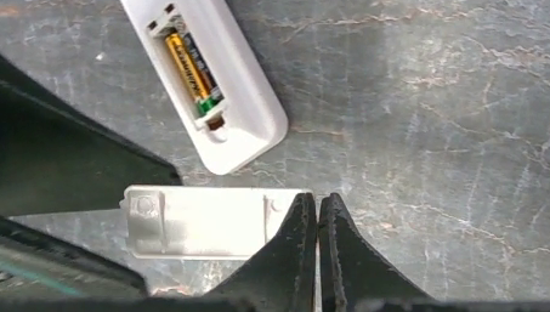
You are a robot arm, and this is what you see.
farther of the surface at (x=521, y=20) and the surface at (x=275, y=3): the surface at (x=275, y=3)
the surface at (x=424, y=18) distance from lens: 198mm
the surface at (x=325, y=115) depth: 232mm
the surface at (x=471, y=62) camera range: 191mm
